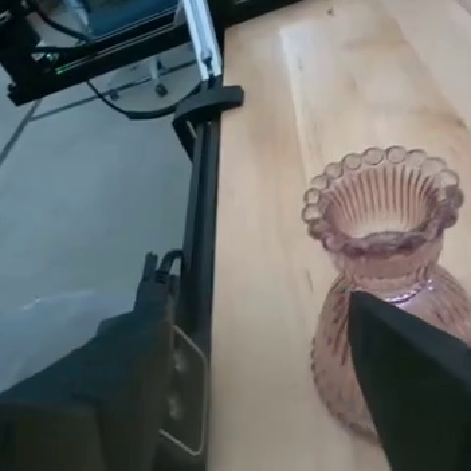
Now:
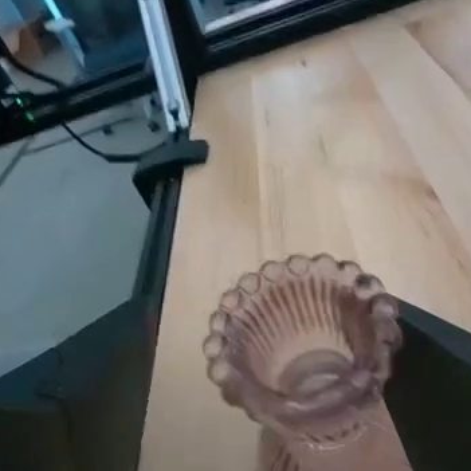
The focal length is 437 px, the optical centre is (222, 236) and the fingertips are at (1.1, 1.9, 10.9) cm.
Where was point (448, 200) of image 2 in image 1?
out of view
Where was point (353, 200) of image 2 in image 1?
[387, 133]
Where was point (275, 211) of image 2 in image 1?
[314, 145]
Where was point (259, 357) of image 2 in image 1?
[343, 223]
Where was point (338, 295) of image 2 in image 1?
[406, 180]
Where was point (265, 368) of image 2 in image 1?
[347, 228]
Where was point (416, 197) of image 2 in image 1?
[446, 127]
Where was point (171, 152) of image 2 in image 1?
[207, 97]
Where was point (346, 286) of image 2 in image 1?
[414, 170]
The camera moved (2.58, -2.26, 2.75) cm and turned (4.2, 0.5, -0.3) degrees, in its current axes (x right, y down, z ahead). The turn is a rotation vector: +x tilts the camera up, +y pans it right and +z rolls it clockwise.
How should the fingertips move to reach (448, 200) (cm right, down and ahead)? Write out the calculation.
In image 1: out of view, so can't triangulate
Depth by eye ≈ 21.4 cm
Right of the camera = (x - centre x) · depth / focal length = (448 - 222) · 21.4 / 437 = 11.1 cm
Down from the camera = (y - centre y) · depth / focal length = (200 - 236) · 21.4 / 437 = -1.8 cm
Offset = (right, down, depth) - fingertips = (11.1, -1.8, 21.4) - (1.1, 1.9, 10.9) = (10.0, -3.7, 10.5) cm
Would the fingertips close on that exact spot? no
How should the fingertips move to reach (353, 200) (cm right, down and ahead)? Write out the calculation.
In image 1: (387, 133)
Lens distortion: small
Without the rotation = (387, 133) rotated by (-4.2, -0.5, 0.3) degrees = (381, 167)
Disparity in y = 167 - 200 = -33 px
Pixels from centre = 167 - 236 = -69 px
Depth = (focal length · move down - pixels from centre · move ahead) / disparity = (437 · (-2.26) - (-69) · 2.75) / (-33) = (-987.62 - (-189.75)) / (-33) = -797.87 / (-33) = 24.2 cm
Right of the camera = (x - centre x) · depth / focal length = (353 - 222) · 24.2 / 437 = 7.3 cm
Down from the camera = (y - centre y) · depth / focal length = (200 - 236) · 24.2 / 437 = -2.0 cm
Offset = (right, down, depth) - fingertips = (7.3, -2.0, 24.2) - (1.1, 1.9, 10.9) = (6.2, -3.9, 13.3) cm
Would the fingertips close on that exact spot? no
